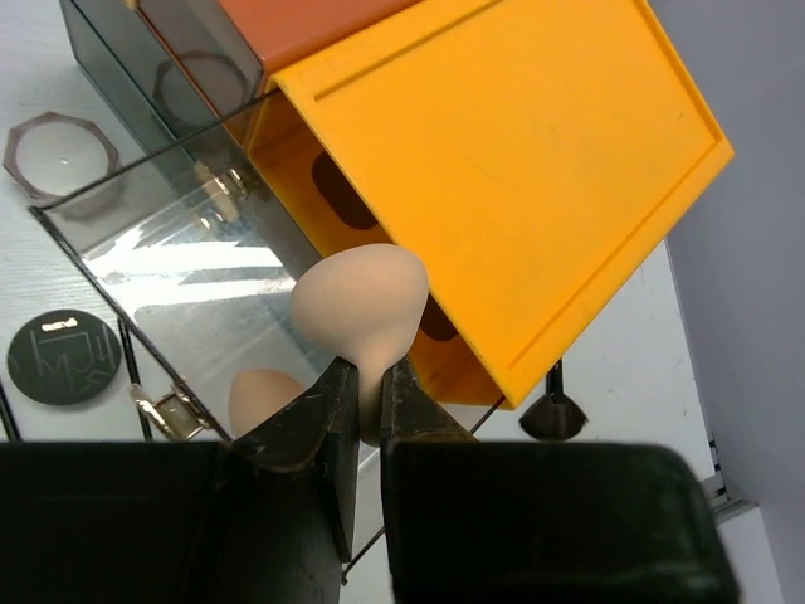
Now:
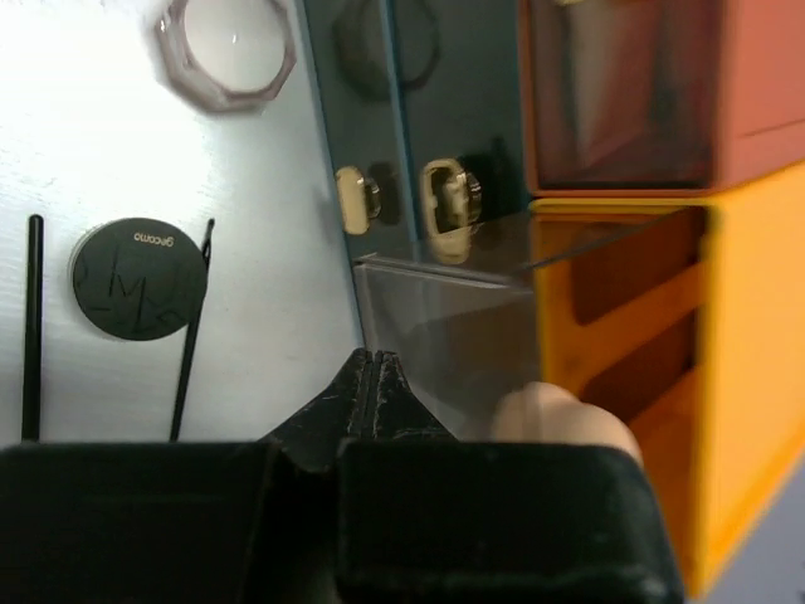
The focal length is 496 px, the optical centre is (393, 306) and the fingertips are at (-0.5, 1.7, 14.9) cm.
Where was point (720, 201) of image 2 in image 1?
[277, 79]
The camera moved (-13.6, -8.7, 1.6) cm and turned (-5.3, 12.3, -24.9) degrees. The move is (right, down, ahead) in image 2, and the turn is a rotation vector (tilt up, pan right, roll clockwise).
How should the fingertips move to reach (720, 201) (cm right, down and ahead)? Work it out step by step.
In image 1: (277, 79)
Lens distortion: small
Without the rotation = (277, 79) rotated by (5.3, -12.3, 24.9) degrees = (284, -48)
Disparity in x = 284 - 720 = -436 px
Pixels from centre = 284 - 393 = -109 px
Depth = (focal length × move right - pixels from centre × move ahead) / disparity = (496 × (-13.6) - (-109) × 1.6) / (-436) = (-6745.6 - (-174.4)) / (-436) = -6571.2 / (-436) = 15.1 cm
Right of the camera = (x - centre x) × depth / focal length = (720 - 393) × 15.1 / 496 = 10.0 cm
Down from the camera = (y - centre y) × depth / focal length = (201 - 306) × 15.1 / 496 = -3.2 cm
From the fingertips = (right, down, depth) - fingertips = (10.0, -3.2, 15.1) - (-0.5, 1.7, 14.9) = (10.5, -4.9, 0.2) cm
If I closed now, would that point be between the fingertips? no
